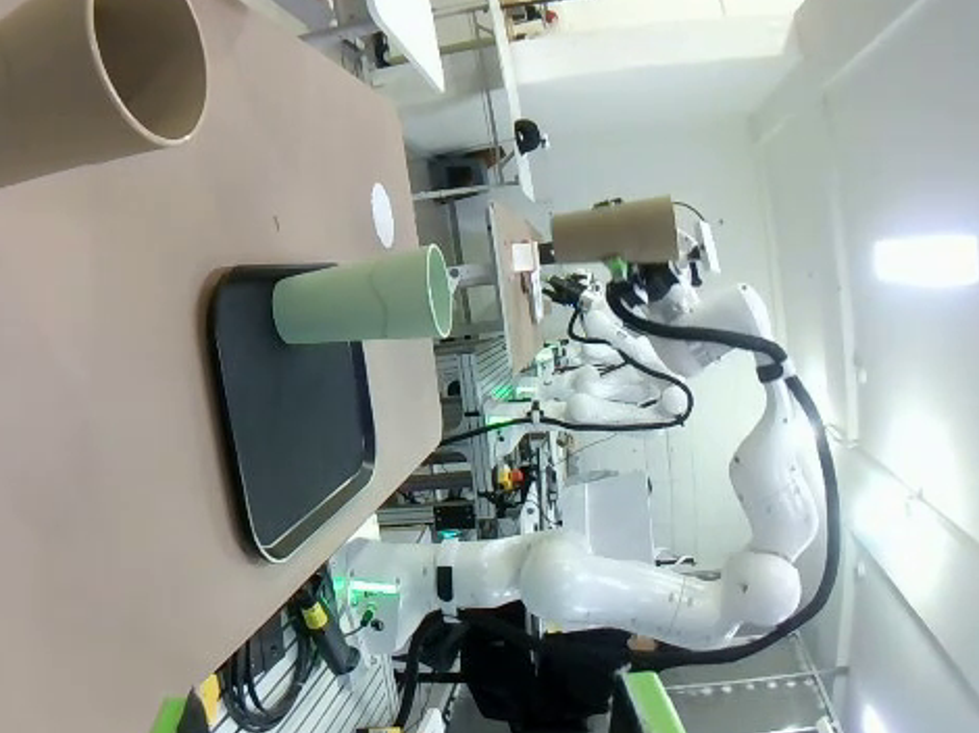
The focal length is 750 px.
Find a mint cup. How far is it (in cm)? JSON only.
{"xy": [394, 294], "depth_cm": 65.3}
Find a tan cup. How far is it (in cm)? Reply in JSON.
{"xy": [88, 76], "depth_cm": 23.6}
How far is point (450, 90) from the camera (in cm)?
394.2
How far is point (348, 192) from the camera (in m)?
0.954
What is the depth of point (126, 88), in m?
0.309
